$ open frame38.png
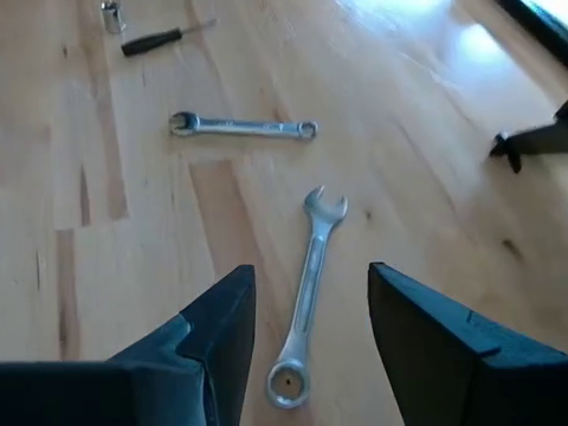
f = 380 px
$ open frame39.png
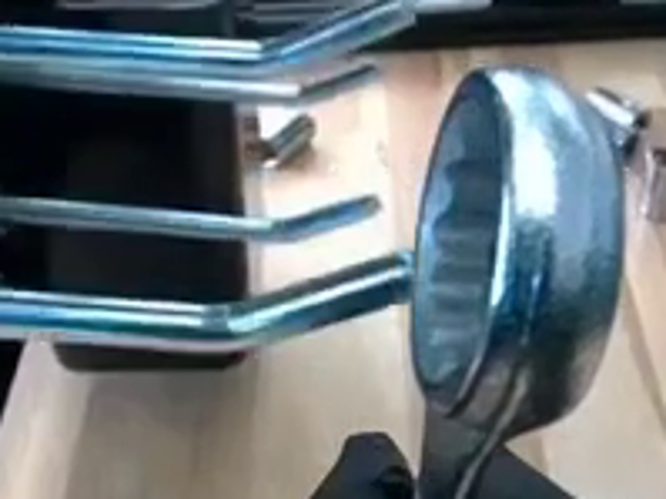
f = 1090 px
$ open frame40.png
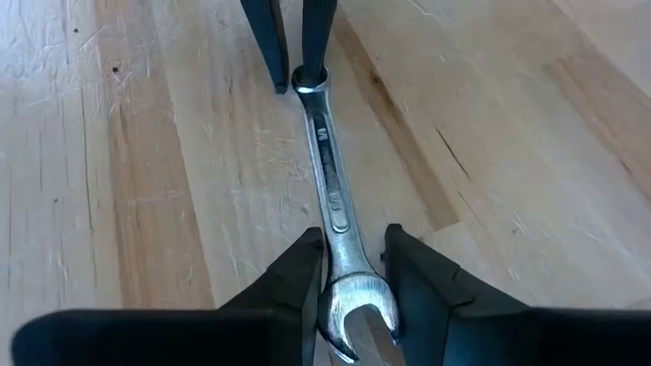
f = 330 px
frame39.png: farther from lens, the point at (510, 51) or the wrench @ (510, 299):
point at (510, 51)
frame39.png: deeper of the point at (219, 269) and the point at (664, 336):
point at (664, 336)
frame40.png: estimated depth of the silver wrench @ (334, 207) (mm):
105
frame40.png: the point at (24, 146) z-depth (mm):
127
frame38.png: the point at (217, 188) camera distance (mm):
261
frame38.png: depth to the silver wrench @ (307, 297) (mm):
224
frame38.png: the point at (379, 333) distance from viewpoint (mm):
95
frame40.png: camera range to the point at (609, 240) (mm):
101
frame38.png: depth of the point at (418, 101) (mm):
342
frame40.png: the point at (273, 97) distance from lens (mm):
129
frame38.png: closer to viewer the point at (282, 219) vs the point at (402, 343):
point at (402, 343)
